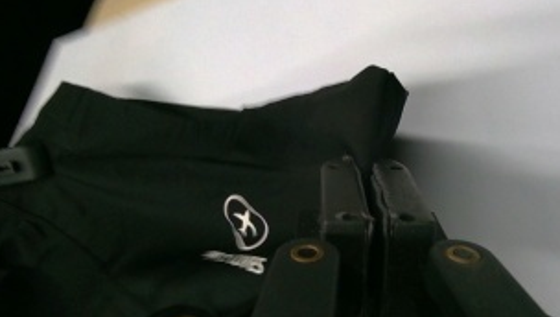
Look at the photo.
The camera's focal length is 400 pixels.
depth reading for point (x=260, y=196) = 0.194 m.
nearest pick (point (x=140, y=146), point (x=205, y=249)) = Point (x=205, y=249).
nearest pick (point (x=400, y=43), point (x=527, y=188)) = Point (x=527, y=188).
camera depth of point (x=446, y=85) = 0.144 m.
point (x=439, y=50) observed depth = 0.151 m.
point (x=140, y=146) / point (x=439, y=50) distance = 0.206 m.
